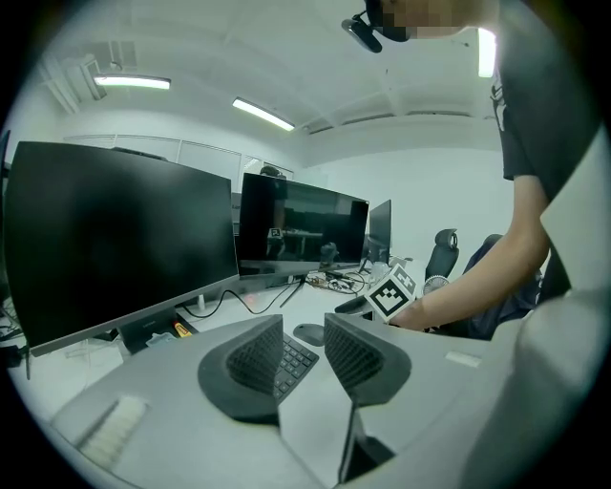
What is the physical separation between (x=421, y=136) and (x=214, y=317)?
3608 millimetres

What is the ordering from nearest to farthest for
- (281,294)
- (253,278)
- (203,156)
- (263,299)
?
(253,278)
(263,299)
(281,294)
(203,156)

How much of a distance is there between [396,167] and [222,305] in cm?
310.0

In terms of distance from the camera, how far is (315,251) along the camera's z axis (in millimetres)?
615

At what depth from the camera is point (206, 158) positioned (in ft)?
6.864

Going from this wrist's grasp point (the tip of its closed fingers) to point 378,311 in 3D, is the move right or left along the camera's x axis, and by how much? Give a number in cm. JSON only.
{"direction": "right", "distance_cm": 12.5}

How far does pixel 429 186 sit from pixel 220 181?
9.463 ft

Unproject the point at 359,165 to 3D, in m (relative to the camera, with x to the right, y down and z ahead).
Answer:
(1.110, -1.620, 2.667)

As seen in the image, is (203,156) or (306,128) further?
(306,128)

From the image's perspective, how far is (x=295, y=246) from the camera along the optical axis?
1.843ft

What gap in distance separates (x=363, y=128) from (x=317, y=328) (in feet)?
12.352

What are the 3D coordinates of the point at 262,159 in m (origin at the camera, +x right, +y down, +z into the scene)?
(-0.962, -1.872, 2.835)

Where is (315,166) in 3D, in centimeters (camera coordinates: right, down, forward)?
(24.4, -193.1, 333.9)

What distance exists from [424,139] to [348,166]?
159.1 centimetres

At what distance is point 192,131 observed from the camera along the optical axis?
1.757m

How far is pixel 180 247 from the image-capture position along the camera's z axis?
0.882ft

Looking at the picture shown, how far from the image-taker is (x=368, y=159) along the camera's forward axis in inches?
99.67

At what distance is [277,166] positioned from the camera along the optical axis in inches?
123.42

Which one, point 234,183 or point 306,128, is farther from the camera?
point 306,128

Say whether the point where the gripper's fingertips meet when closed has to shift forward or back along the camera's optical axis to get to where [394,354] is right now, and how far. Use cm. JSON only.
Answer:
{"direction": "back", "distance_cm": 5.9}

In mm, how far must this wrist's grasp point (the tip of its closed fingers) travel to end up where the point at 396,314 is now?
211

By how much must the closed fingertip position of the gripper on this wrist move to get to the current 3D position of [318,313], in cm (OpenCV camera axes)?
(3.8, 20.1, 38.2)

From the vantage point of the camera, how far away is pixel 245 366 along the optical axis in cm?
6.9

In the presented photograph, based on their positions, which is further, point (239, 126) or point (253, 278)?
point (239, 126)

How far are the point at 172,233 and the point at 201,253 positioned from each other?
3.59 inches

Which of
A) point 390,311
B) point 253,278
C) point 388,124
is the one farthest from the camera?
point 388,124

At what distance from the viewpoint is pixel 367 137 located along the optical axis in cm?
252.7
